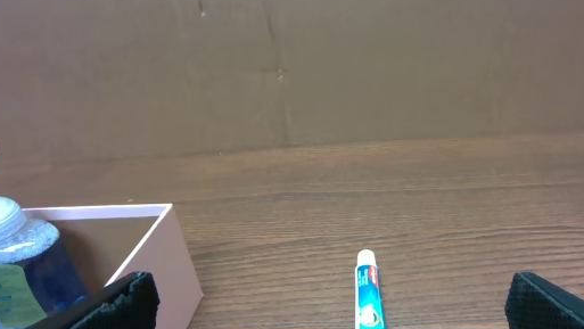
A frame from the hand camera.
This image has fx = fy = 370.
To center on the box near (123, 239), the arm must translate left.
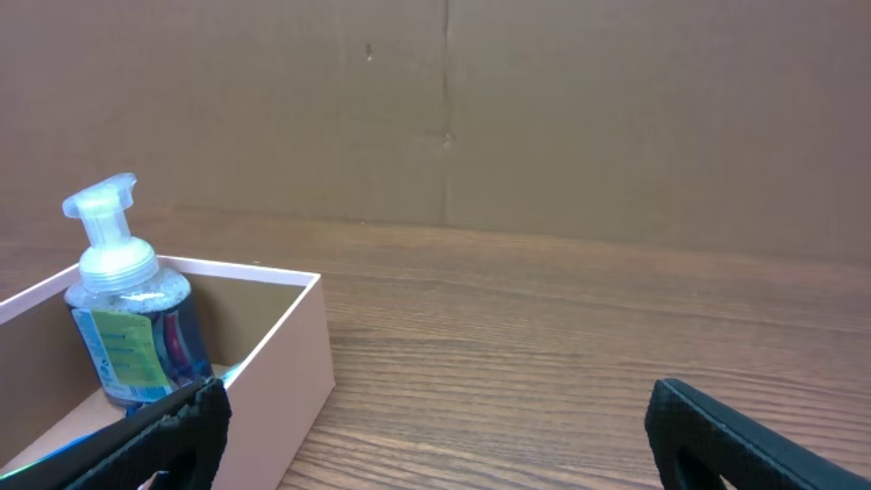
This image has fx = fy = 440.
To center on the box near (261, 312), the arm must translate left.
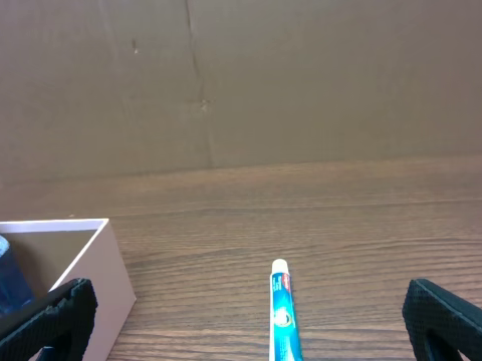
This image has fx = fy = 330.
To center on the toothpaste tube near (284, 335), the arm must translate right.
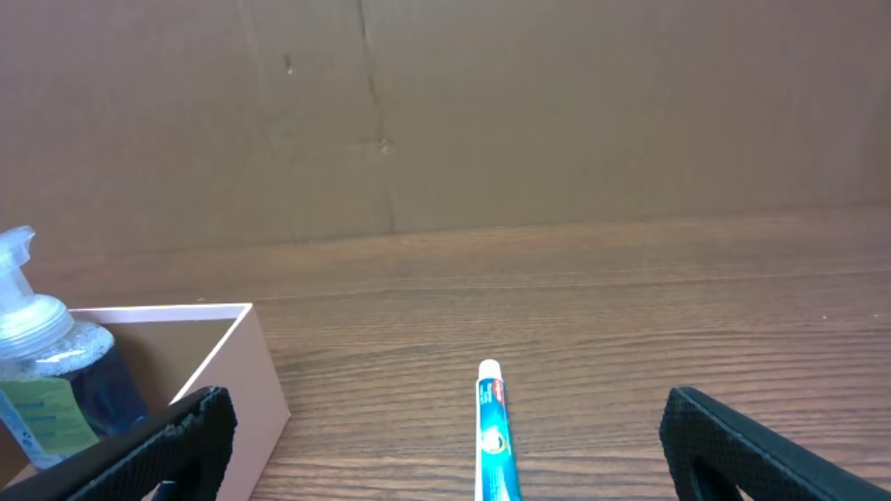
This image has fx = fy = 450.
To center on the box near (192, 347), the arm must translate left.
